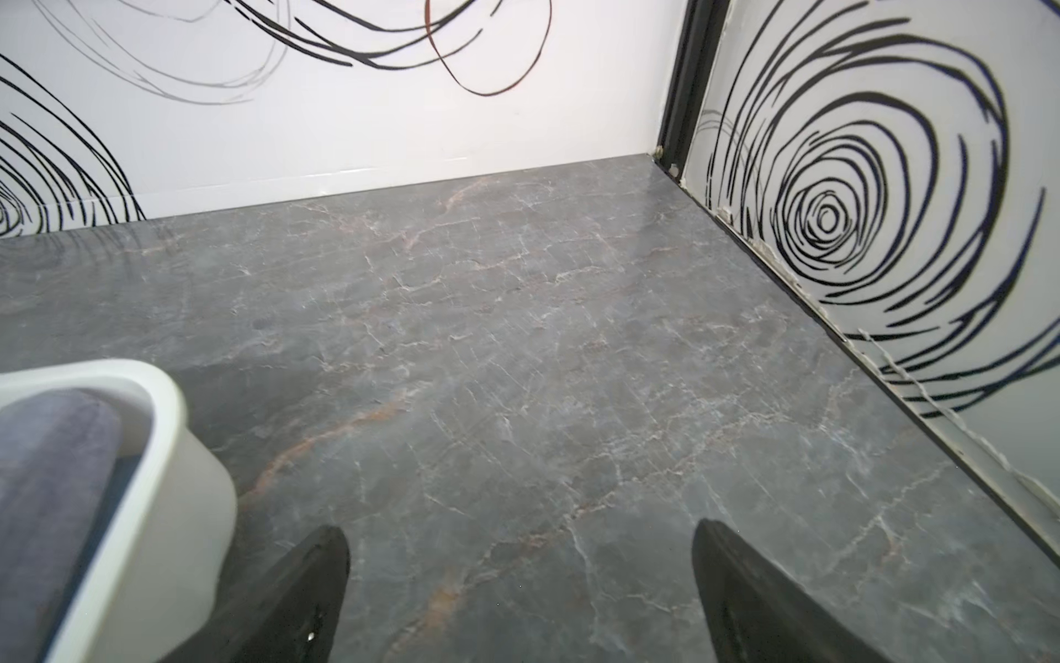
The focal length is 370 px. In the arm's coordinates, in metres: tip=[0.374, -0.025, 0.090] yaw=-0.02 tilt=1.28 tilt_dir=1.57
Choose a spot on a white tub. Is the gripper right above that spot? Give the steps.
White tub: at (141, 604)
Going straight down, the gripper lands at: (530, 618)
Offset right in the image ≈ -0.117 m
Offset up in the image ≈ -0.007 m (measured in the arm's xy plane; from this camera angle, the point appears above the landing spot)
Image right, in the arm's axes = (cos(yaw), sin(yaw)) = (cos(-0.02), sin(-0.02)) = (1.000, -0.020)
Image up, in the arm's axes = (-sin(yaw), cos(yaw)) = (0.020, 1.000)
Move = offset right × image right + offset up × image up = -0.117 × (1.000, -0.020) + (-0.007) × (0.020, 1.000) = (-0.117, -0.005) m
Target = tip + move = (0.374, -0.025) + (-0.117, -0.005) = (0.257, -0.030) m
Length of the move = √((-0.117)² + (-0.005)²) = 0.117 m
Lined up (within 0.02 m)? 0.117 ≥ 0.02, so no
